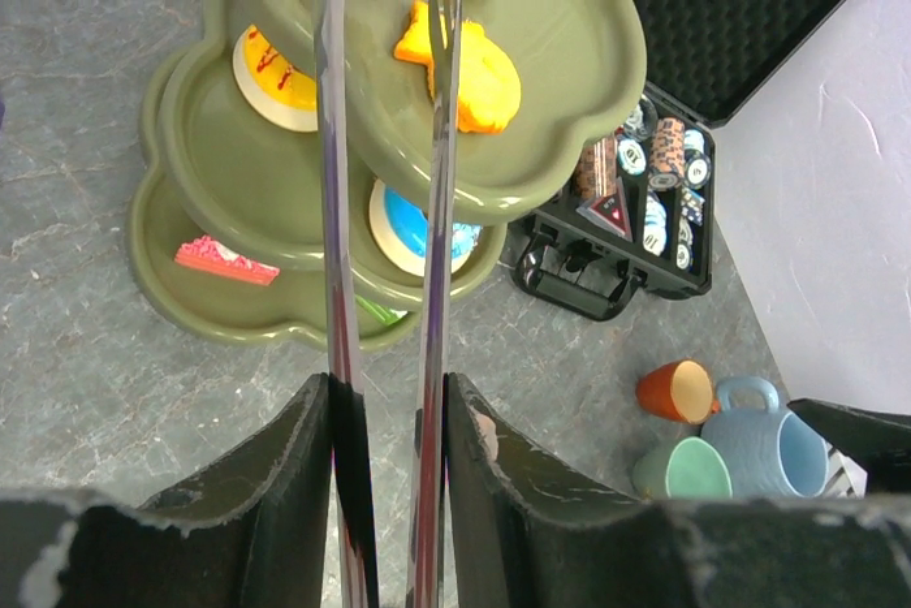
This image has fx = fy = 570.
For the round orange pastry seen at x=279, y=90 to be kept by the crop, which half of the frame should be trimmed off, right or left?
Right
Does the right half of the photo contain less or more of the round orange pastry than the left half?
Less
